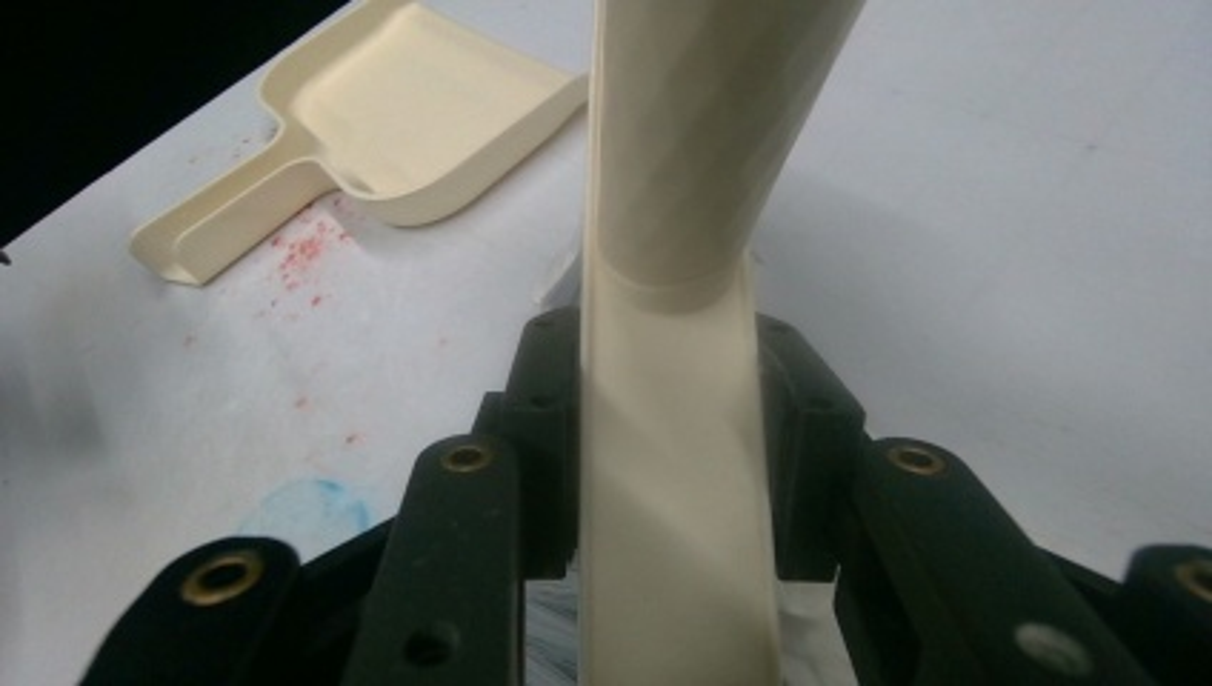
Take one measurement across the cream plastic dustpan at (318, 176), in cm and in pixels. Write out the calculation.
Actual span ≈ 17.4 cm
Edge pixels: (191, 283), (483, 39)
Span in pixels = sqrt((483 - 191)^2 + (283 - 39)^2) = 381 px
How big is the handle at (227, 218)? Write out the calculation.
Actual span ≈ 8.3 cm
Edge pixels: (153, 268), (315, 161)
Span in pixels = sqrt((315 - 153)^2 + (268 - 161)^2) = 194 px
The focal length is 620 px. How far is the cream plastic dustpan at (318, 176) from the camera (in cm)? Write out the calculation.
Depth = focal length * actual span / span in pixels = 620 * 17.4 / 381 = 28.3 cm
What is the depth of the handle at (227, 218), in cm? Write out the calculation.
Depth = focal length * actual span / span in pixels = 620 * 8.3 / 194 = 26.5 cm
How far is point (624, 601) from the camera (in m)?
0.08
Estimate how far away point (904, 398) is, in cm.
15.2
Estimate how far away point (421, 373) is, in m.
0.20
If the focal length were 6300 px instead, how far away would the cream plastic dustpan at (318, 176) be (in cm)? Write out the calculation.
Depth = focal length * actual span / span in pixels = 6300 * 17.4 / 381 = 287.7 cm
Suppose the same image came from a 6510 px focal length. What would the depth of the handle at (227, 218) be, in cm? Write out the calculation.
Depth = focal length * actual span / span in pixels = 6510 * 8.3 / 194 = 278.5 cm
